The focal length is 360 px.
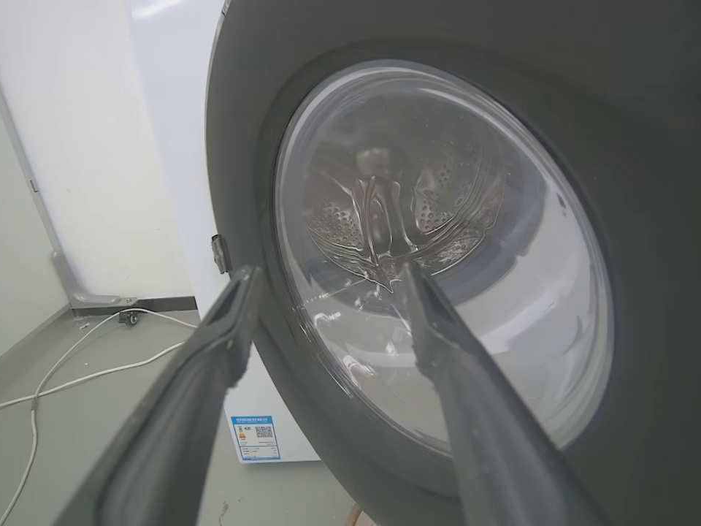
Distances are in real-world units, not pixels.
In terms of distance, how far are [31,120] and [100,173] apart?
0.220 meters

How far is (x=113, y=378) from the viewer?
0.905 meters

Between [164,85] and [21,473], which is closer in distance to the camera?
[164,85]

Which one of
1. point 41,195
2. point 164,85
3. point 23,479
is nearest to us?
point 164,85

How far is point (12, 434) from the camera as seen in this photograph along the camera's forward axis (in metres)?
0.753

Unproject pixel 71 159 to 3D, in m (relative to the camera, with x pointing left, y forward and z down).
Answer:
(0.792, 0.963, -0.293)

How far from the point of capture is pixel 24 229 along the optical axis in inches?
38.14

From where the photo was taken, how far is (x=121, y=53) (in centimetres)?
85.1

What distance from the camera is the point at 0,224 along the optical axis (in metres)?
0.897

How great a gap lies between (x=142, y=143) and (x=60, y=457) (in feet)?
2.523

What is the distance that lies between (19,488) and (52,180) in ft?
2.602

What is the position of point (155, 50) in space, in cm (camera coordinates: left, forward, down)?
(20.8, 36.4, -22.7)

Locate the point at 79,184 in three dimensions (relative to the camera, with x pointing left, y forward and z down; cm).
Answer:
(78.9, 99.4, -22.8)

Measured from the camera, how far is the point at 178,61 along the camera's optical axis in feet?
1.212

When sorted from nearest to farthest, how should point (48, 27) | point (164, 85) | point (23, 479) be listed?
point (164, 85) → point (23, 479) → point (48, 27)

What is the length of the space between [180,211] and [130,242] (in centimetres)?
79.2

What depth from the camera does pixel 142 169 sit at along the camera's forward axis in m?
0.979

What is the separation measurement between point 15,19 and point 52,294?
2.500 ft

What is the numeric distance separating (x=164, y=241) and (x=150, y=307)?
0.837 ft

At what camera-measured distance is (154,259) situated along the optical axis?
1102mm

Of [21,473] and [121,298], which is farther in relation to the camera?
[121,298]

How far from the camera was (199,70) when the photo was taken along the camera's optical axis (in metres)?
0.374
